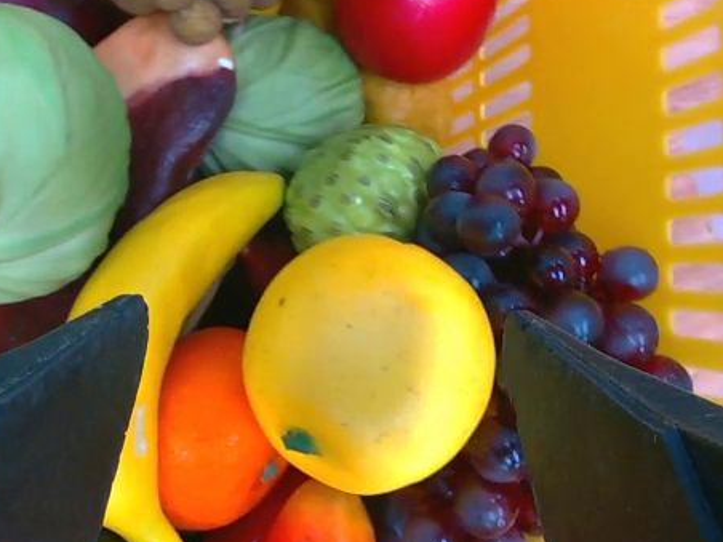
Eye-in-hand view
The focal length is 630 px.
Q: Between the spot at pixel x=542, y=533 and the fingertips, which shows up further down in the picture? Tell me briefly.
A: In the picture, the spot at pixel x=542, y=533 appears further down.
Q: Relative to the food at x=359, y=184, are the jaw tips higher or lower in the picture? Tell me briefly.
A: In the picture, the jaw tips appear lower than the food at x=359, y=184.
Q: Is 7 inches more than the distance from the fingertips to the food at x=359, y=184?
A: yes
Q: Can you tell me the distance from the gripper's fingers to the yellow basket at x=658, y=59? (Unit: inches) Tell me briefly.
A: Close to 6.5 inches.
